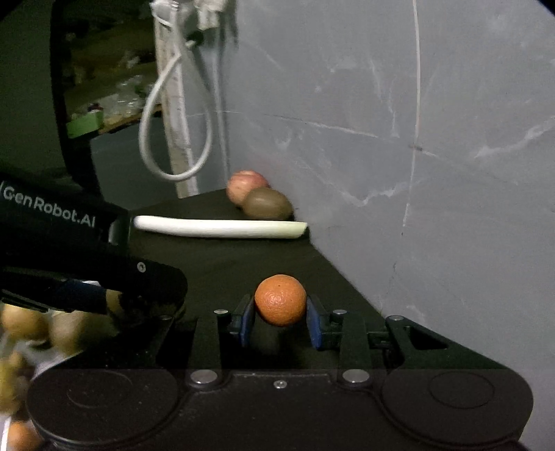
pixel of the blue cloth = no blue cloth in view
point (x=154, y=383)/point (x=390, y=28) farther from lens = point (x=390, y=28)
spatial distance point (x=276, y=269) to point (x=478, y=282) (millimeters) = 196
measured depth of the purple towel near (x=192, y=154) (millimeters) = no purple towel in this image
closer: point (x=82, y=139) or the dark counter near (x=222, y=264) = dark counter near (x=222, y=264)
